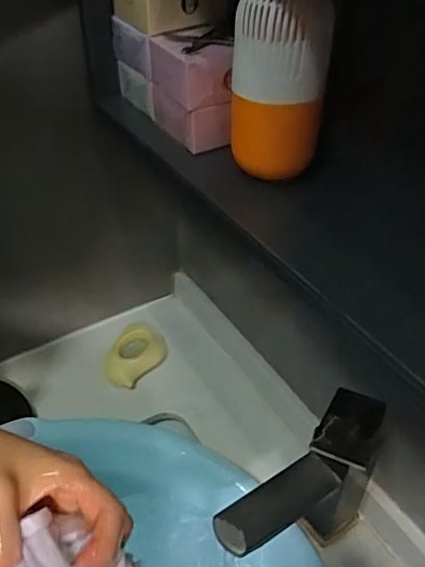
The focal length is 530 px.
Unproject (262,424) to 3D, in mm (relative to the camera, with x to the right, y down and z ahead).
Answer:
(63, 179, 666)

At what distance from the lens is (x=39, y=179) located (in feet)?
2.13

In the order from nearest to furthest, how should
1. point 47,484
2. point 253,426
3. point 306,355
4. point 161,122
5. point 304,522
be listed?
1. point 47,484
2. point 161,122
3. point 304,522
4. point 306,355
5. point 253,426

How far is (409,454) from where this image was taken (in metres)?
0.48

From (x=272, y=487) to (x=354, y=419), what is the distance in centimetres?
9.4

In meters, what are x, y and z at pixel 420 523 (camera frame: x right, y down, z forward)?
(0.196, 0.227, 0.500)

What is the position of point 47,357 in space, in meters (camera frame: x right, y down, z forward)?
(-0.233, 0.105, 0.732)

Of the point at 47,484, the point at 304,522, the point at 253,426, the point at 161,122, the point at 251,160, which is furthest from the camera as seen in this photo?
the point at 253,426

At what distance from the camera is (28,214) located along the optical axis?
2.182ft

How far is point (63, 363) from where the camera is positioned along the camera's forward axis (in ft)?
2.40

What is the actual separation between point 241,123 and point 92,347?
1.495ft

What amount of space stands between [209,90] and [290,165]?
9.2 cm

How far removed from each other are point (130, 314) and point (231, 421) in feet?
0.75

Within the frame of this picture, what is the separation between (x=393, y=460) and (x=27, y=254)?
496mm

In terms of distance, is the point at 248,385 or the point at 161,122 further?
the point at 248,385

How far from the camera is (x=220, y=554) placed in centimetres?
54.8

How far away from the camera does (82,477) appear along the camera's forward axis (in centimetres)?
28.4

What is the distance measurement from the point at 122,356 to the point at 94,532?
429 millimetres

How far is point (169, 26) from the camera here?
18.43 inches

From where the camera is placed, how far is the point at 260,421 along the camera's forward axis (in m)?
0.67

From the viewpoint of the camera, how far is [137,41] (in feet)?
1.53

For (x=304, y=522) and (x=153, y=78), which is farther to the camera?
(x=304, y=522)

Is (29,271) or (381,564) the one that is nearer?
(381,564)
